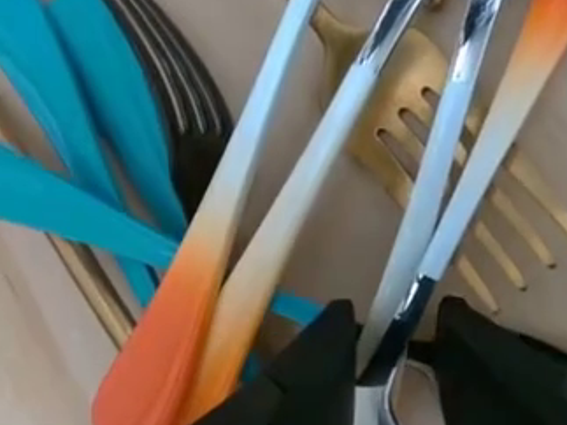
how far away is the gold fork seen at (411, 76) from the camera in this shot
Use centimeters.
Maybe 11 centimeters.

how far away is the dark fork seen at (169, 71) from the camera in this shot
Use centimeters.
Maybe 12 centimeters.

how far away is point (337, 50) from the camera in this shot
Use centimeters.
Maybe 12 centimeters.

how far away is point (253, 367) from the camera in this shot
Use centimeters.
Maybe 11 centimeters.

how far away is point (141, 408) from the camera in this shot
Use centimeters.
Maybe 11 centimeters.

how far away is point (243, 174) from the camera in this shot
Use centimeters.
Maybe 11 centimeters.

